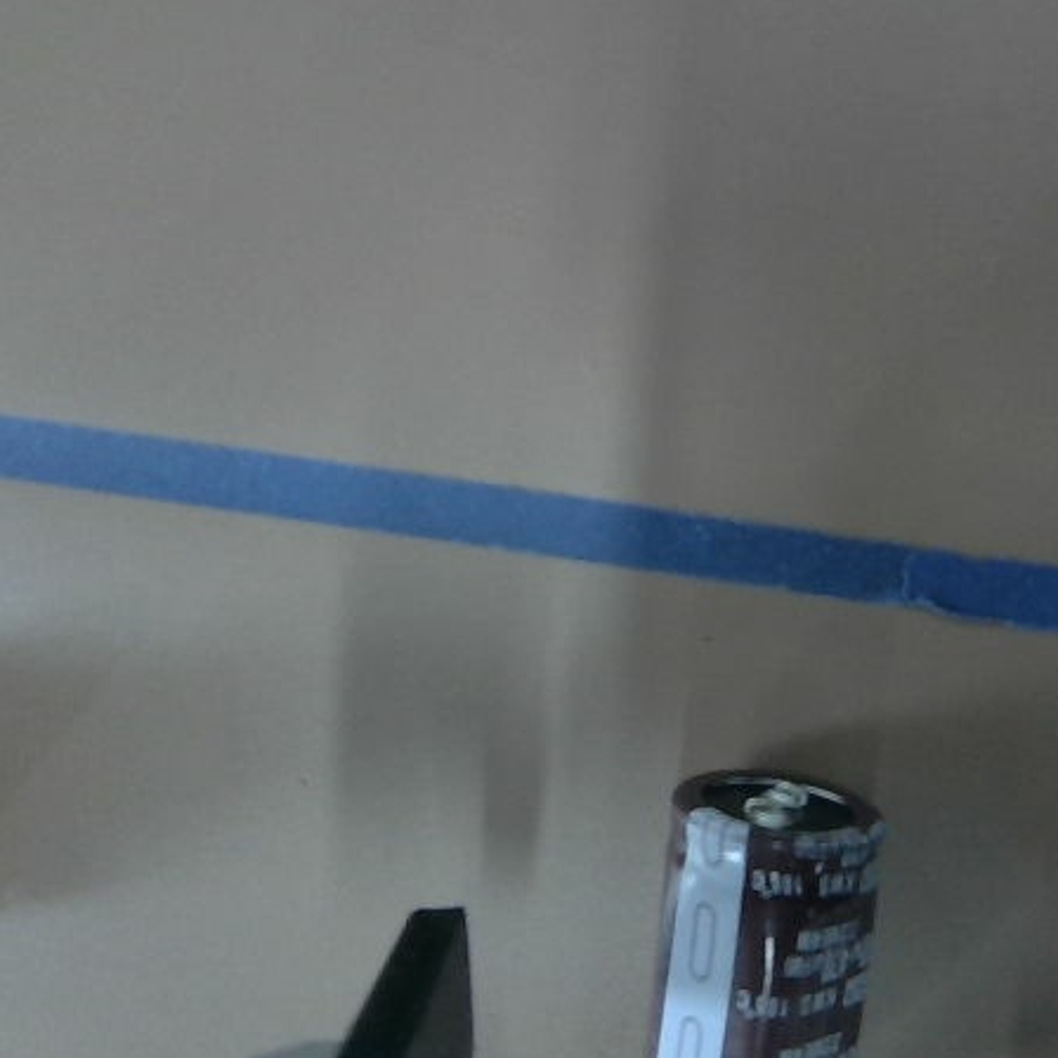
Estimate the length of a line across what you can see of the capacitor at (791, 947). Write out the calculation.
Physical size ≈ 2.8 cm
Edges: (662, 934), (869, 955)
Size in pixels = sqrt((869 - 662)^2 + (955 - 934)^2) = 208 px
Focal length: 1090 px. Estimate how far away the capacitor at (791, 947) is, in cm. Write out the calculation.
Depth = focal length * physical size / size in pixels = 1090 * 2.8 / 208 = 14.7 cm
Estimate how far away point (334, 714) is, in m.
0.172
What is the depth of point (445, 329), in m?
0.166
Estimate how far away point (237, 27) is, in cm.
16.4
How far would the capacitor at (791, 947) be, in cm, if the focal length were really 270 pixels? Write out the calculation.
Depth = focal length * physical size / size in pixels = 270 * 2.8 / 208 = 3.6 cm
